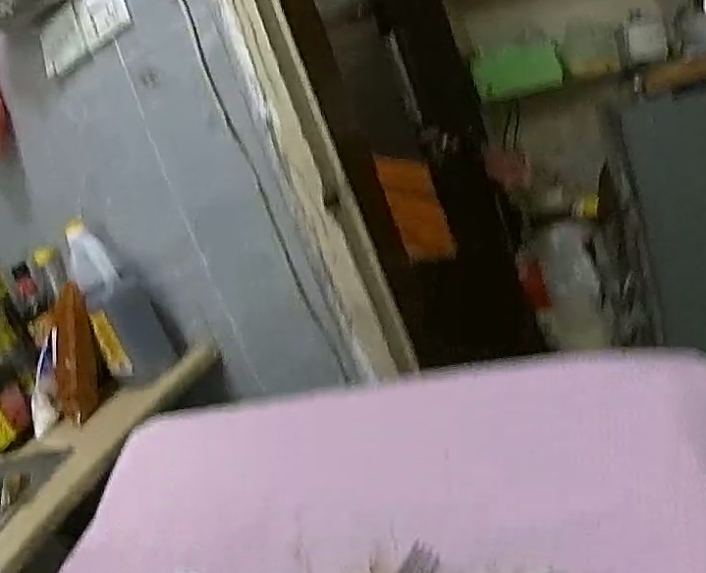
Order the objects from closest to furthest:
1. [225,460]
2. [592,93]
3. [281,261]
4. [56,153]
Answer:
1. [225,460]
2. [281,261]
3. [56,153]
4. [592,93]

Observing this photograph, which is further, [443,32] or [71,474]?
[443,32]

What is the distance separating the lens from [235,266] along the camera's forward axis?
0.790 m

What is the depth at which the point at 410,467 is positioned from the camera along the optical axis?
372 millimetres

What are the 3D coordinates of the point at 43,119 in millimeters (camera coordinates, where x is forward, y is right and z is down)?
(815, -475, -273)

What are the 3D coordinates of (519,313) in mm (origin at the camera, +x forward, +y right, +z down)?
(1504, 424, 64)

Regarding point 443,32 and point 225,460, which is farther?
point 443,32

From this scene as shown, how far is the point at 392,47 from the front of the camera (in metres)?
1.435

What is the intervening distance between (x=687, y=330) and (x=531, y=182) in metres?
0.974

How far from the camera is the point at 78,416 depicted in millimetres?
777

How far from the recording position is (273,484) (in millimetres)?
413

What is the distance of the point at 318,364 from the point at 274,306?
0.320 feet

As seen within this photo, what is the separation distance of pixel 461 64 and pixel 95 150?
101.5 cm

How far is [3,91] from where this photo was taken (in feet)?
2.716

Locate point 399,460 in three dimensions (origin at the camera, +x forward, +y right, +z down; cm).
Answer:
(38.2, 2.9, 11.3)

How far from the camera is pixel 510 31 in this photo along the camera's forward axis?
176.6 centimetres

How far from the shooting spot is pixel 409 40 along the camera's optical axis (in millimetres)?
1407

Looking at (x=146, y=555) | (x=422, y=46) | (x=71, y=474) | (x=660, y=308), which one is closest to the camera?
(x=146, y=555)

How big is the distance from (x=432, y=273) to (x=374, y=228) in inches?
29.43

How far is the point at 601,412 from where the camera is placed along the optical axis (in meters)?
0.336

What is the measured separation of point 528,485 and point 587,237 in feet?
4.497

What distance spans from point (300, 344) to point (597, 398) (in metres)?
0.504

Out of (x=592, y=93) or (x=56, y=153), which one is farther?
(x=592, y=93)
